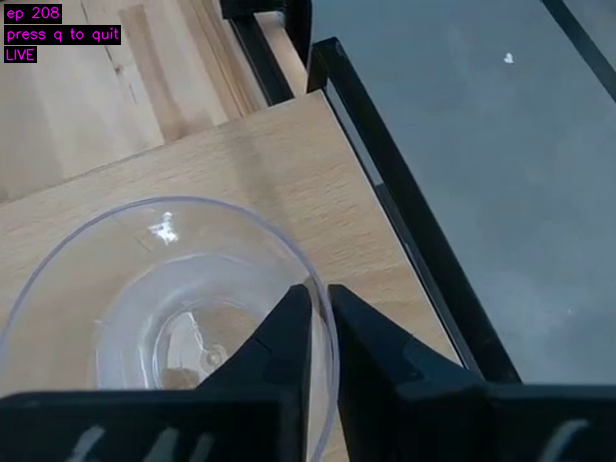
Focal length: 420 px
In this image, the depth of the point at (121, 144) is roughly 338 millimetres.
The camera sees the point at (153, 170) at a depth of 180 millimetres.
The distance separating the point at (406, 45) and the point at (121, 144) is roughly 1218 millimetres.
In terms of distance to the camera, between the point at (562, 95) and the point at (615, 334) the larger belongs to the point at (562, 95).
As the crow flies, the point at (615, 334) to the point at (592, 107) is 689 millimetres.
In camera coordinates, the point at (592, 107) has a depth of 1332 millimetres.
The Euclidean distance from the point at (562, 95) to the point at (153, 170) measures 1492 millimetres.
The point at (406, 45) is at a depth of 1338 millimetres.
